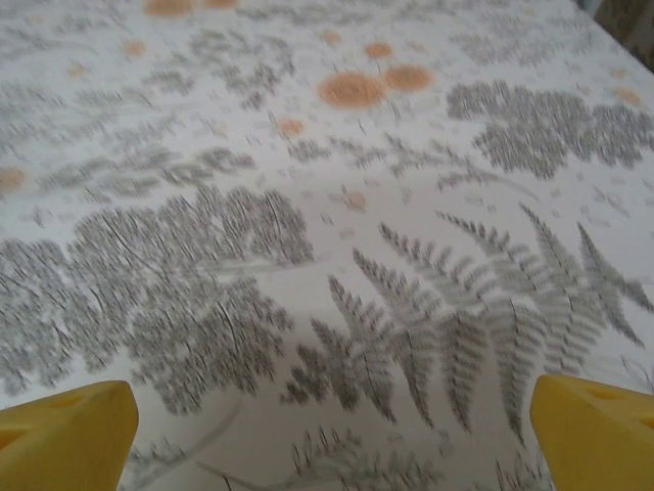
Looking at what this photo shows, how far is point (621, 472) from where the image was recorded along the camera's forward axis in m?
0.07

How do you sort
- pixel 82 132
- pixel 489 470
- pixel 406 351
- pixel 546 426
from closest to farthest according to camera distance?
1. pixel 546 426
2. pixel 489 470
3. pixel 406 351
4. pixel 82 132

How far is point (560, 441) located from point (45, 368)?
0.16 m

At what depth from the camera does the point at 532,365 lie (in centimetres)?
14.9

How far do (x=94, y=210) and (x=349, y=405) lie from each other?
0.486 ft

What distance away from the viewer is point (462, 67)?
27.3cm

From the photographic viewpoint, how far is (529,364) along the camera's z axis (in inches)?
5.89

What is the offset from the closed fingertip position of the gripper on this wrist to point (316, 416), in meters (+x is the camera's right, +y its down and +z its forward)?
(-0.006, 0.023, 0.044)

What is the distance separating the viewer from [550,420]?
0.288 ft

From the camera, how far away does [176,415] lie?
5.34 inches

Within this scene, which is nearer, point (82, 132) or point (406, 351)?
point (406, 351)

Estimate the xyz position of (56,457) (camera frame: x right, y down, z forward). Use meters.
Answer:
(-0.047, 0.037, 0.068)

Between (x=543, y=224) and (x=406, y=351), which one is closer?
(x=406, y=351)

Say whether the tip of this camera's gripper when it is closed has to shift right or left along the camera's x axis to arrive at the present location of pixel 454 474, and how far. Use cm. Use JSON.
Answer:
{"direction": "right", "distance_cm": 3.9}

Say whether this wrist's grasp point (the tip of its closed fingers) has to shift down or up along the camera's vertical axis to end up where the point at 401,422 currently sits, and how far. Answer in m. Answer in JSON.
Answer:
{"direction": "down", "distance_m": 0.025}

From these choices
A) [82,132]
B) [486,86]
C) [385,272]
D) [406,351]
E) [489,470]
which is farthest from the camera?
[486,86]

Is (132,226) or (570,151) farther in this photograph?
(570,151)

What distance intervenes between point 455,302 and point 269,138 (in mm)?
133

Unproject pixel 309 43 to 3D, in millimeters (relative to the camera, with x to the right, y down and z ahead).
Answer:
(-15, -145, 285)

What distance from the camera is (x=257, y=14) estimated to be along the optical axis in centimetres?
31.0

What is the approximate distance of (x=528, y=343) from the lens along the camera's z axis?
0.15 metres

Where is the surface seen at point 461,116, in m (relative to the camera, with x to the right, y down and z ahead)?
(0.079, -0.078, 0.240)

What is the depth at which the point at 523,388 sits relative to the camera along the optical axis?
0.14m

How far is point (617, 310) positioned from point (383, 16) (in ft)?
0.88

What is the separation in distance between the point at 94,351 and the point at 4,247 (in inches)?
2.88

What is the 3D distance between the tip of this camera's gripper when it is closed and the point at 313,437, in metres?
0.05

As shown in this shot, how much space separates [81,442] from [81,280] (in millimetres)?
110
